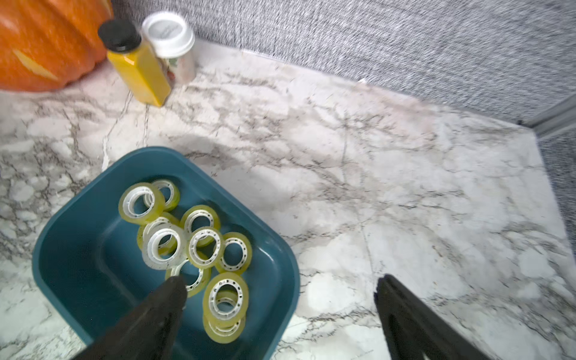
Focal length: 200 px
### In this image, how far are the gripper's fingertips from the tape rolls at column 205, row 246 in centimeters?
Approximately 20.4 cm.

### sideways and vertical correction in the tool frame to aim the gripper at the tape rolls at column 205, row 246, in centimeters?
Left: 10.2 cm / down: 11.0 cm.

